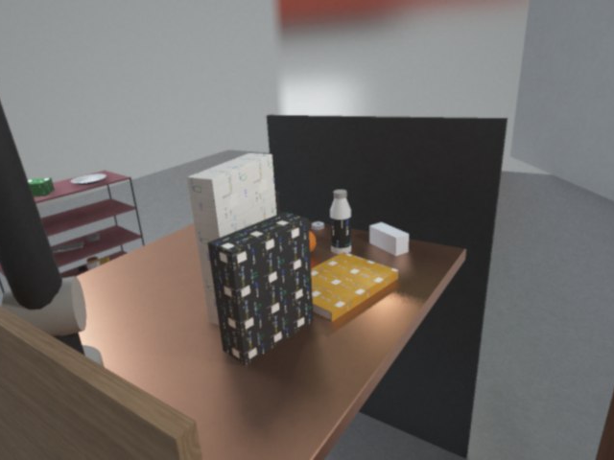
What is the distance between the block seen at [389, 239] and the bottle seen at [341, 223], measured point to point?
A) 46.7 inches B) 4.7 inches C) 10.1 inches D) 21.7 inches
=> B)
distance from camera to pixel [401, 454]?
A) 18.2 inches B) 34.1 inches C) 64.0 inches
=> C)
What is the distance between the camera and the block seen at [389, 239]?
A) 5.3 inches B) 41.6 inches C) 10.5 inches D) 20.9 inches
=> B)
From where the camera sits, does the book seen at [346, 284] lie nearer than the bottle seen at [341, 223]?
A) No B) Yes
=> B)
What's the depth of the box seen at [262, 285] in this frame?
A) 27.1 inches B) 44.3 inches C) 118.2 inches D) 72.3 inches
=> A)
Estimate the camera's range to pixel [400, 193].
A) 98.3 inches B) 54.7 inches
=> B)
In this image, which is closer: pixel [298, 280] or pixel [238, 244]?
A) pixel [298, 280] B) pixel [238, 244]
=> B)
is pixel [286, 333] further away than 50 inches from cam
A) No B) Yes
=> A)
